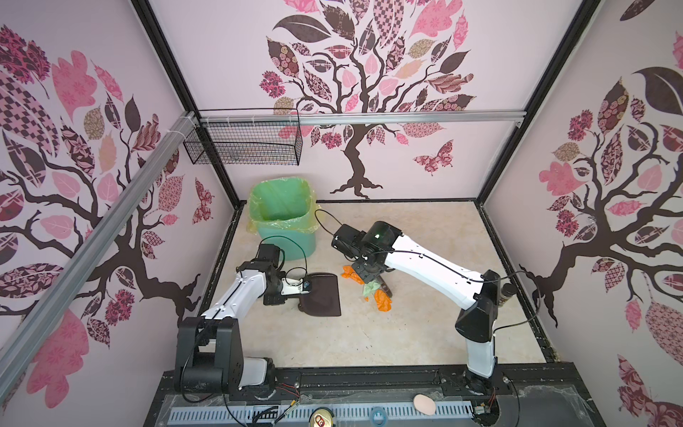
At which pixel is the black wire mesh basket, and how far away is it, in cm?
(254, 137), 96.4 cm
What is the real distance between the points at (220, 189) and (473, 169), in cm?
114.6
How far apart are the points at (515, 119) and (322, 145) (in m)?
0.730
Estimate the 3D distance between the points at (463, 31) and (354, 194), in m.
0.720
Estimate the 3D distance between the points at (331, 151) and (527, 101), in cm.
73.7
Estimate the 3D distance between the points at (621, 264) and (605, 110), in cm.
40.0
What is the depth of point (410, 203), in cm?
122.6
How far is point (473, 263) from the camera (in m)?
1.019
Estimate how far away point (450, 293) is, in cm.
49.0
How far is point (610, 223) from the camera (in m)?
0.669
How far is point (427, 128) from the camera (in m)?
1.009
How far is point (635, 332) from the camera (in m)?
0.622
